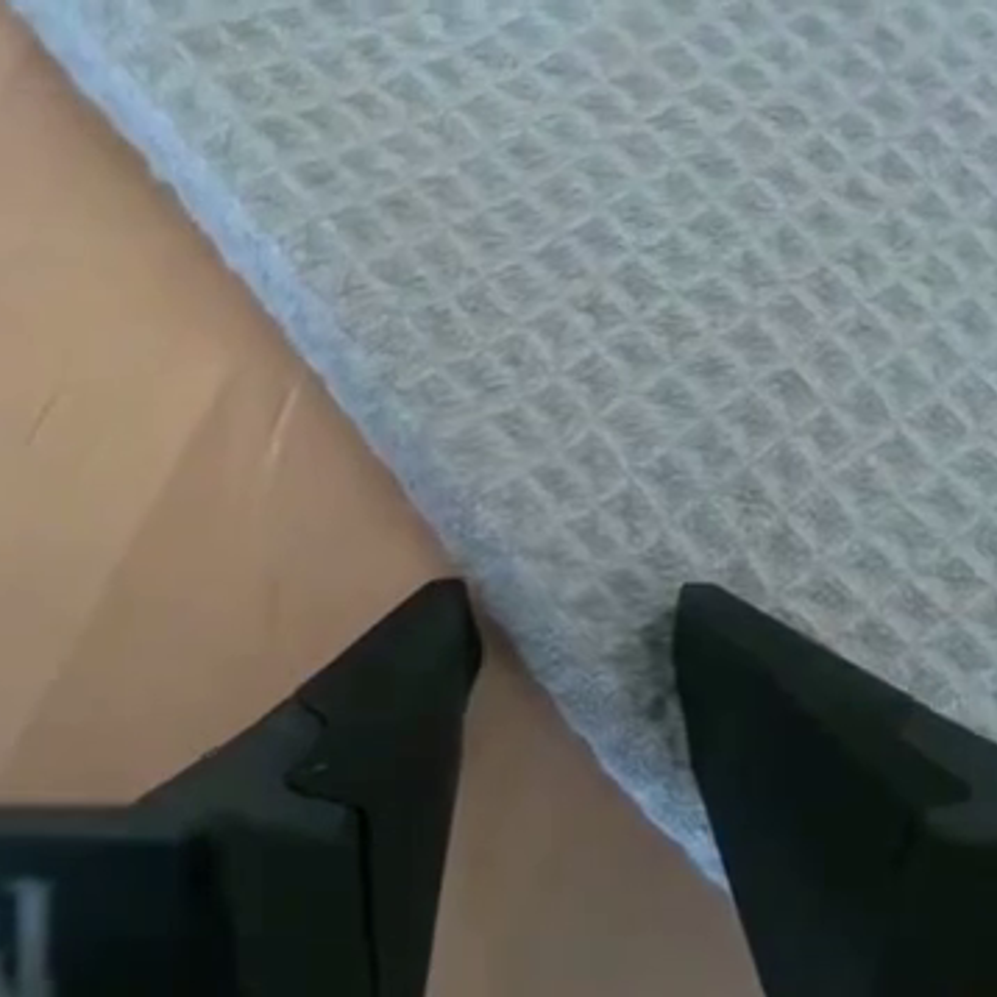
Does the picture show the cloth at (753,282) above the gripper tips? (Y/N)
Y
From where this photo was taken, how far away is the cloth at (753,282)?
119 mm
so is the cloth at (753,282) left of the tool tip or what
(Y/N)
N
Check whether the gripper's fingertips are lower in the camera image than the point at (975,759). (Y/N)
N
